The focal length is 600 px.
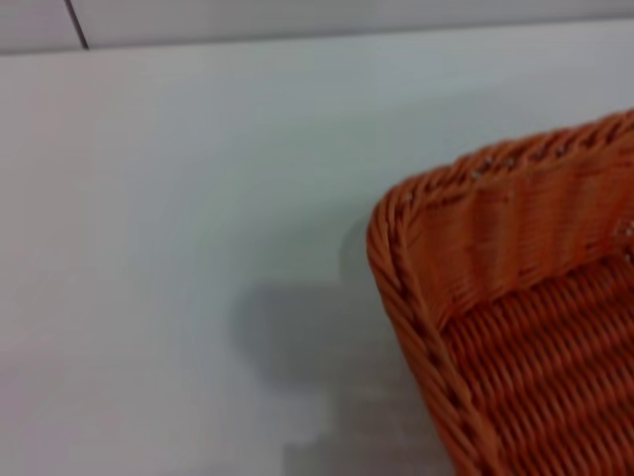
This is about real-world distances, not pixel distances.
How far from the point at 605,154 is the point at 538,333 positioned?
91 millimetres

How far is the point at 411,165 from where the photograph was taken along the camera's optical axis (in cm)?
37.1

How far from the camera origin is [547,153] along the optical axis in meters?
0.26

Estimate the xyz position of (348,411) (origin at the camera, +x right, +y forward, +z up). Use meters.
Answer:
(0.018, 0.292, -0.082)

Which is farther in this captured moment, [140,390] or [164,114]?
[164,114]

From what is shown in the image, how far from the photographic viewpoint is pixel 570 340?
11.72 inches

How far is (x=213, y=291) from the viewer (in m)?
0.32

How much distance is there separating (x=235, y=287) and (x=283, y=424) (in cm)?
7.8

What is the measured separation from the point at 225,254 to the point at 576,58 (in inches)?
10.94

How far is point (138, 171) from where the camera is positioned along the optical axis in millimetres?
366

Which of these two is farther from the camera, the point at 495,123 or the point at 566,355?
the point at 495,123

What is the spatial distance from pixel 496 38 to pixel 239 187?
22.0 cm

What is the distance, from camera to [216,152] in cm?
37.5

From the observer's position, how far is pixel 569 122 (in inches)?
15.18

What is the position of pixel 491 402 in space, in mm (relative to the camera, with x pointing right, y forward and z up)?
(84, 282, -75)

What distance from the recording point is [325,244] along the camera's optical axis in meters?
0.34

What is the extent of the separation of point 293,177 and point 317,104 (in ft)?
0.21

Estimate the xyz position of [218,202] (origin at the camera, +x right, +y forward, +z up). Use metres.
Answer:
(-0.054, 0.353, 0.022)

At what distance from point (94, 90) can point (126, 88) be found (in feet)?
0.07

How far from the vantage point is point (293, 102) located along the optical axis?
0.40 metres

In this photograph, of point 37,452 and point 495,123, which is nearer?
point 37,452
